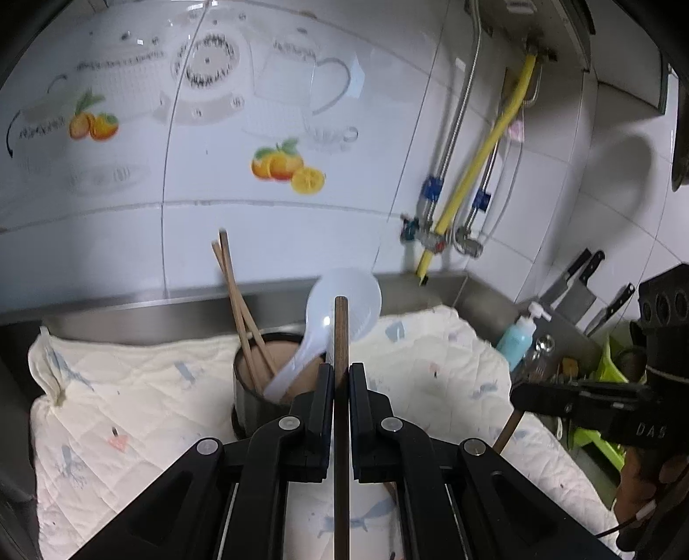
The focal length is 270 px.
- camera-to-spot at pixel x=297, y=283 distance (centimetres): 38.0
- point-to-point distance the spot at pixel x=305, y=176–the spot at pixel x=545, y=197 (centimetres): 51.4
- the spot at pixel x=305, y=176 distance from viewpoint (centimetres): 32.0
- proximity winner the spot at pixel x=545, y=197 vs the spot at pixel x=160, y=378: spot at pixel x=160, y=378
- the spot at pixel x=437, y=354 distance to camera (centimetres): 48.5
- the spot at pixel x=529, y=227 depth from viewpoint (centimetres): 50.2
